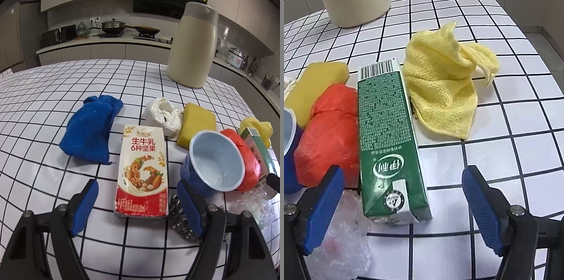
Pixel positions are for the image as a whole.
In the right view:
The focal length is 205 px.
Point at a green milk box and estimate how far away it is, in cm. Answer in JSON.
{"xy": [388, 138], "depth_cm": 12.8}
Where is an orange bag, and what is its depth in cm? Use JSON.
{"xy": [330, 142], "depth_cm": 14.1}
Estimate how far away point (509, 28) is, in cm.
26.0
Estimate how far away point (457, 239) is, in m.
0.12
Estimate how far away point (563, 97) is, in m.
0.17
